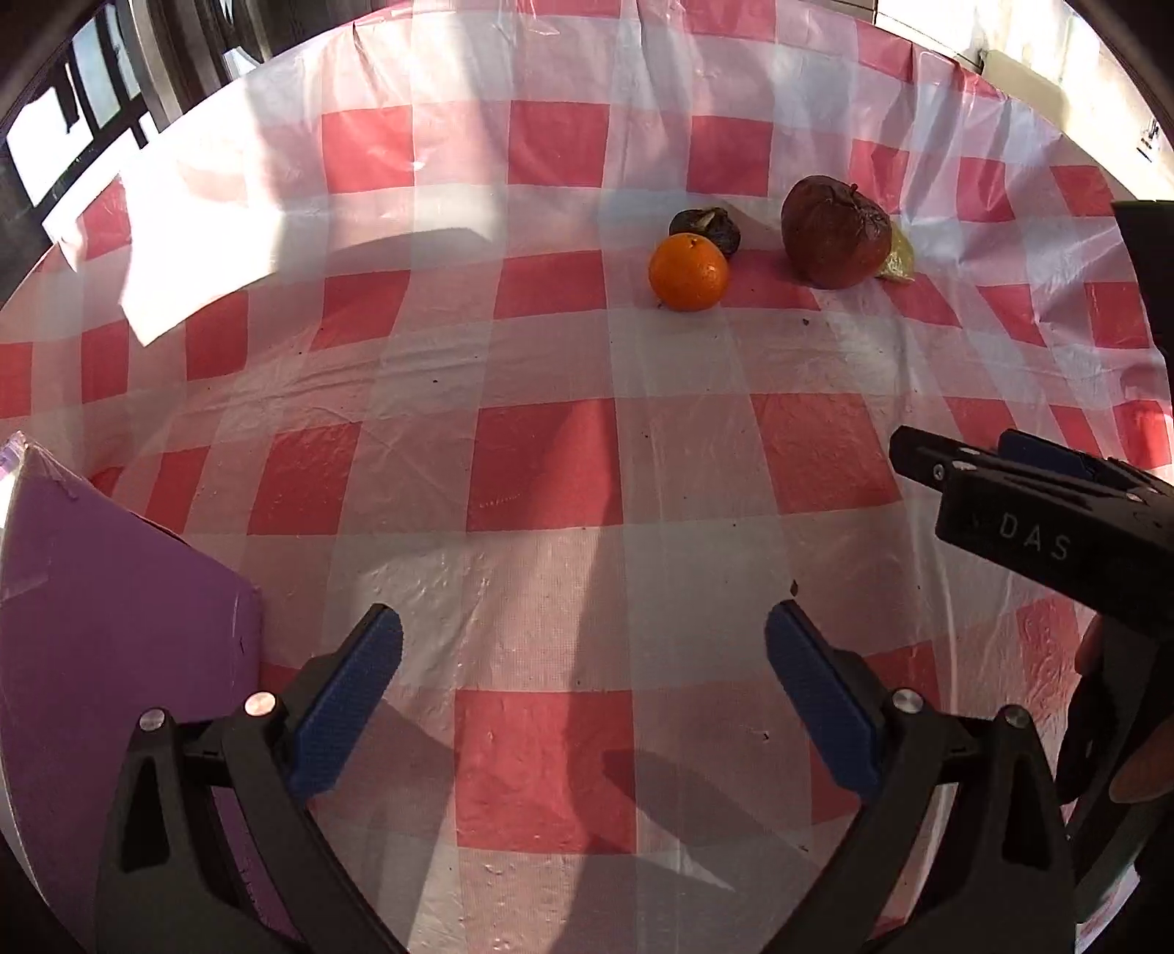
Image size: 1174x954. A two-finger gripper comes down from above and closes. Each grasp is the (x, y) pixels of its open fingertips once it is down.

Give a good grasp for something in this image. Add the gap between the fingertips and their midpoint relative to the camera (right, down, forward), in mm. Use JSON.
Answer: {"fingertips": [[609, 266], [771, 308]], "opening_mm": 84, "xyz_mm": [51, -97, 203]}

